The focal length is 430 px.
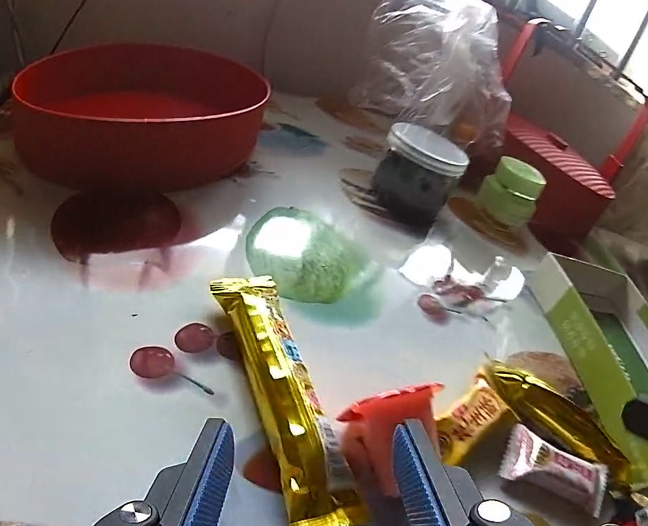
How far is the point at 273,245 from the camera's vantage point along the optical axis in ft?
0.88

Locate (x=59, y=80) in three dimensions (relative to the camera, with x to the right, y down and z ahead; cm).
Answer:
(-24.0, -18.0, 31.4)

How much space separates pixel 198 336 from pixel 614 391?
0.27m

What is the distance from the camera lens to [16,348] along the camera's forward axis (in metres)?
0.16

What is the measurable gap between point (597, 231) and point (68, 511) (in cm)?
87.6

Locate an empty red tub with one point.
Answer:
(139, 111)

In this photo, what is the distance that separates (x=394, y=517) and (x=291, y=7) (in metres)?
0.53

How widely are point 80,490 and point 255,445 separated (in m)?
0.08

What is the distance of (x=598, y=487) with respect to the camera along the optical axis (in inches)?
7.19

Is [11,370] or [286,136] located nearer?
[11,370]

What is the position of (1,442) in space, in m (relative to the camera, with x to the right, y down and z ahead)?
(-0.131, 0.067, 0.123)

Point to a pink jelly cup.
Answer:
[386, 429]

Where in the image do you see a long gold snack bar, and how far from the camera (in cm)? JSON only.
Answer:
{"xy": [288, 403], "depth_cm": 16.2}

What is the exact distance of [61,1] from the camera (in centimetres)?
37.2

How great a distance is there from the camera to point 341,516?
5.49 inches

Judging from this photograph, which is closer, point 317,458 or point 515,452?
point 317,458

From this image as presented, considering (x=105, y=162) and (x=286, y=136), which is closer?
(x=105, y=162)

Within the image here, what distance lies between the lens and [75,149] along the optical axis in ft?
0.76

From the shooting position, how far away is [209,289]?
0.688 ft

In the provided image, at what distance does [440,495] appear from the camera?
78 millimetres
